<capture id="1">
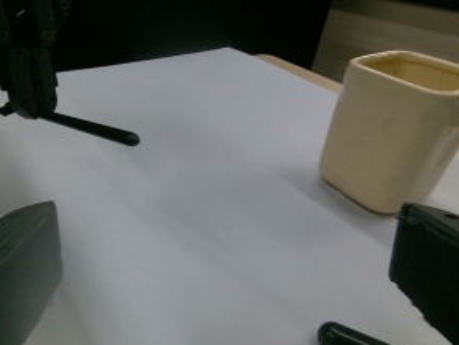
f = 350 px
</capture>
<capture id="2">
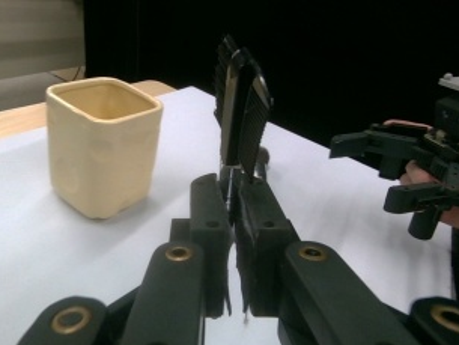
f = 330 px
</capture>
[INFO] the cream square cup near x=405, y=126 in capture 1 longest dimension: 14 centimetres
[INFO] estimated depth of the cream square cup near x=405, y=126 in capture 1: 24 centimetres
